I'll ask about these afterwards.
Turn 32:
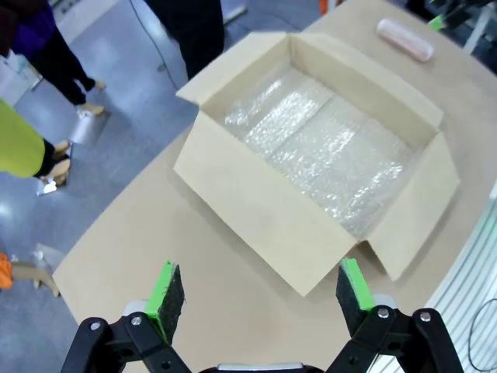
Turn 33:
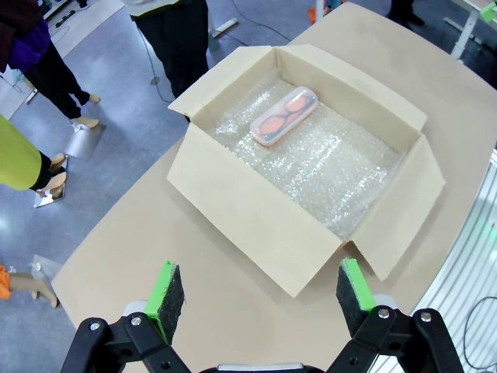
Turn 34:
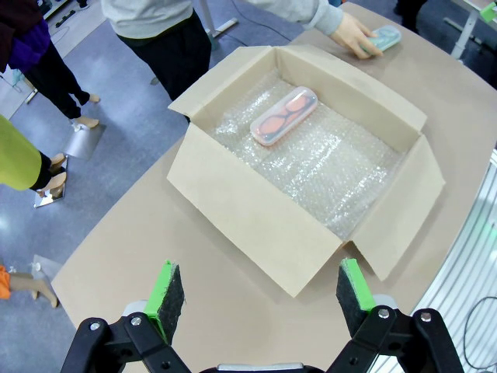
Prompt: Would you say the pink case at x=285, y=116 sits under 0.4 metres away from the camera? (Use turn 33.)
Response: No.

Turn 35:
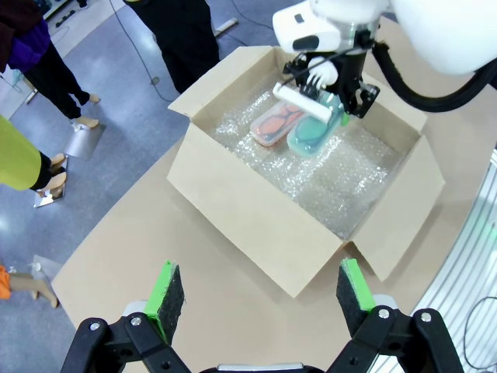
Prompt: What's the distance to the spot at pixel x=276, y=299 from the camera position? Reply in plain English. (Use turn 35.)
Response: The camera is separated from the spot at pixel x=276, y=299 by 0.470 metres.

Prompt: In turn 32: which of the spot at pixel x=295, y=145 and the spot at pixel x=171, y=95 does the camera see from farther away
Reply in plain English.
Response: Of the spot at pixel x=295, y=145 and the spot at pixel x=171, y=95, the one sitting further away is the spot at pixel x=171, y=95.

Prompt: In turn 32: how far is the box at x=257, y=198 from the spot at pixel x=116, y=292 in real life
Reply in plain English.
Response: Measured point to point, the spot at pixel x=116, y=292 and the box at x=257, y=198 are 0.340 metres apart.

